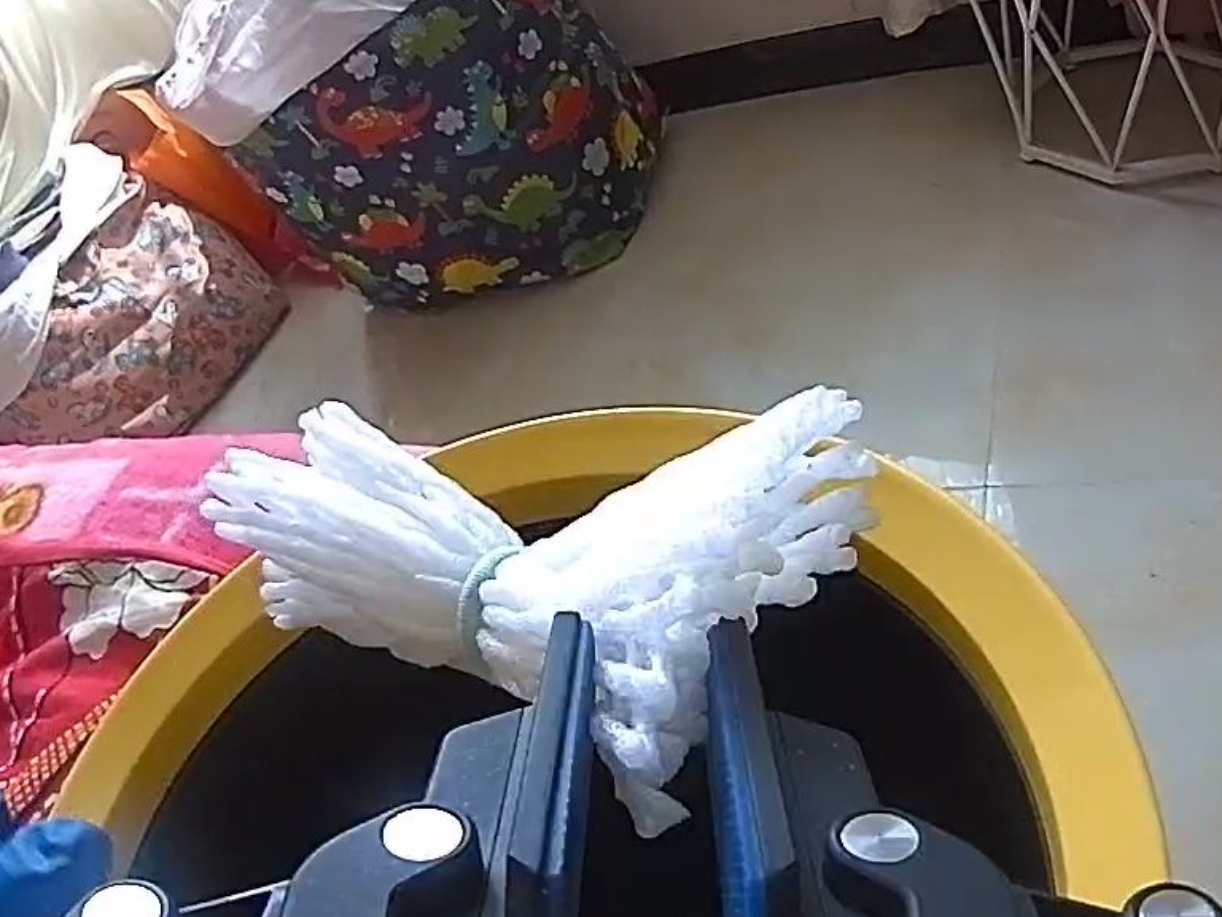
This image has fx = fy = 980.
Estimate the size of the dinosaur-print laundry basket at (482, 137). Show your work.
Real span ≈ 50.2 cm
Edge pixels: (350, 284), (591, 14)
Span in pixels = √((591 − 350)² + (284 − 14)²) = 362 px
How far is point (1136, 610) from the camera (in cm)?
68.3
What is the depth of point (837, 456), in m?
0.136
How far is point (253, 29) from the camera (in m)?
1.008
